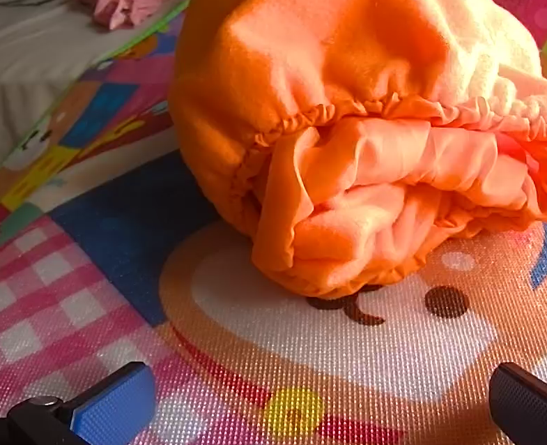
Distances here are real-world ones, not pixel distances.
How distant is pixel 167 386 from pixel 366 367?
0.200 feet

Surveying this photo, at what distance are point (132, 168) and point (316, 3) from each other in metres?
0.127

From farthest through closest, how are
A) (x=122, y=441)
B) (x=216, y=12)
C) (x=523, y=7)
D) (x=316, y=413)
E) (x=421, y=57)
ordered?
(x=523, y=7) > (x=216, y=12) > (x=421, y=57) > (x=316, y=413) > (x=122, y=441)

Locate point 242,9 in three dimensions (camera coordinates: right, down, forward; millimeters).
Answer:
(-13, -78, 181)

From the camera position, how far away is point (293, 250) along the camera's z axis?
0.475ft

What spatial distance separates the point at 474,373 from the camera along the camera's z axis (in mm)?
148

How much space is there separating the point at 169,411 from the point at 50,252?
0.096m

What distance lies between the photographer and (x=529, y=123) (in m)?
0.162

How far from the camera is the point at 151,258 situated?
7.77 inches

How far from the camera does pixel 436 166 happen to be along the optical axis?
0.154 m

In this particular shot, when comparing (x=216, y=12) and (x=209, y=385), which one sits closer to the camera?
(x=209, y=385)

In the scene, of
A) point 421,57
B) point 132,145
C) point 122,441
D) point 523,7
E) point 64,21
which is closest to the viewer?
point 122,441

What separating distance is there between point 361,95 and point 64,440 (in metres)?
0.128

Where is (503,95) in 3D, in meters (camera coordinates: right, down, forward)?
(0.079, -0.045, 0.166)

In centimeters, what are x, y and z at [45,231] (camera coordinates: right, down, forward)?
(-10.3, 0.3, 21.9)

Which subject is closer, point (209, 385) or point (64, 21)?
point (209, 385)

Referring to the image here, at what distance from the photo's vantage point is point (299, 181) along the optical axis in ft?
0.460

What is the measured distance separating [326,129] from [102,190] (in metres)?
0.132

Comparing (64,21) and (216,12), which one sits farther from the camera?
(64,21)

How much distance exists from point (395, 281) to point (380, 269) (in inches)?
0.65

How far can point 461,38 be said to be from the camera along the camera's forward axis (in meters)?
0.186

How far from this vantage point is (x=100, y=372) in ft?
0.498

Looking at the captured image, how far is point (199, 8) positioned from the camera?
8.38 inches
